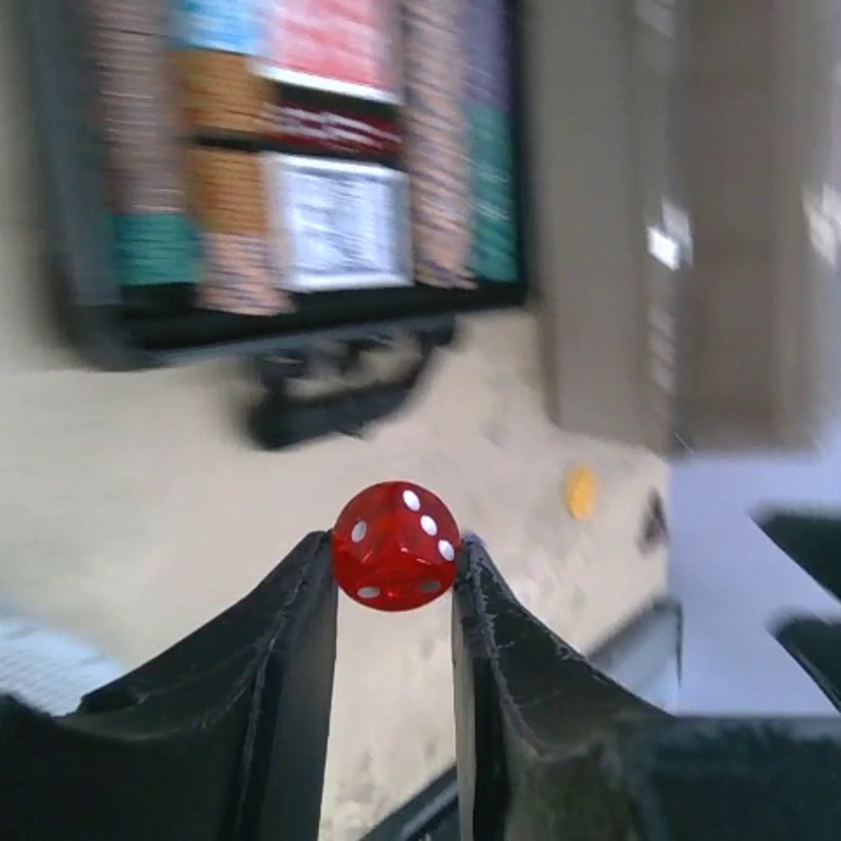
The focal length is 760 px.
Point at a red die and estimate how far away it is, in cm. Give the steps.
Pixel: (395, 544)
Endpoints: (396, 480), (396, 612)
Size in pixels = 612 - 480 = 132 px
True size ≈ 2.3 cm
Distance = focal length × true size / size in pixels = 760 × 2.3 / 132 = 13.2 cm
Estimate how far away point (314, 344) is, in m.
0.363
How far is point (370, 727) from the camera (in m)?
0.499
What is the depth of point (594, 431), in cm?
61.8
